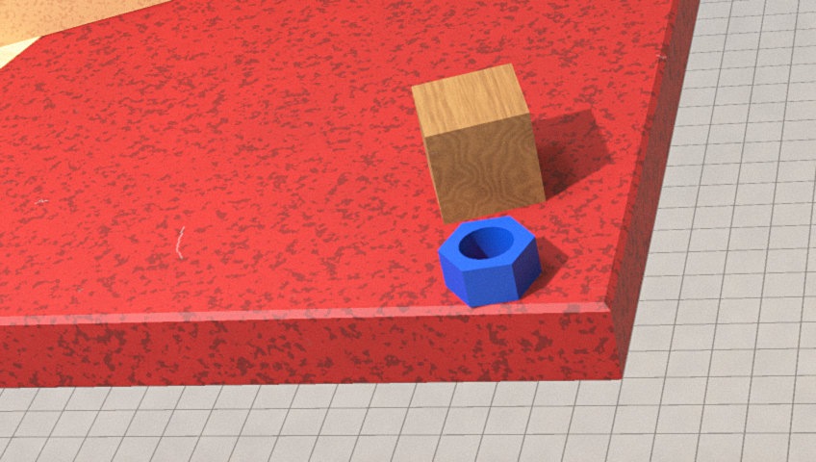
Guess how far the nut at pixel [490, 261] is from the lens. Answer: 59.9 cm.
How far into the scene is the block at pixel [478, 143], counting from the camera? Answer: 63.1 cm.
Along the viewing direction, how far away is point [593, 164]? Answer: 65.8 cm.
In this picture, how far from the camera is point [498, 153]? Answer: 63.3 cm.
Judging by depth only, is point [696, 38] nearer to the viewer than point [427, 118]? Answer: No.
